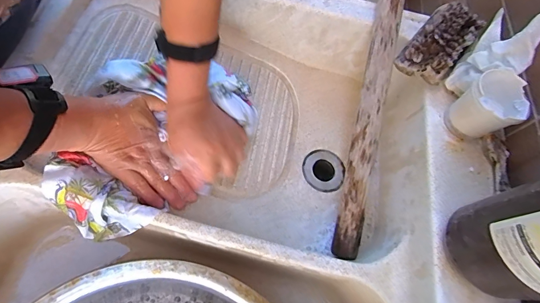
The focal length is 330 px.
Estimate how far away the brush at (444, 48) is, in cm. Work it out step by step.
Edge pixels: (466, 6), (408, 75)
Actual size across the view ≈ 12.2 cm
Size in the image = √((466 - 408)² + (75 - 6)²) = 90 px
Distance = focal length · actual size / size in the image = 330 · 12.2 / 90 = 44.7 cm
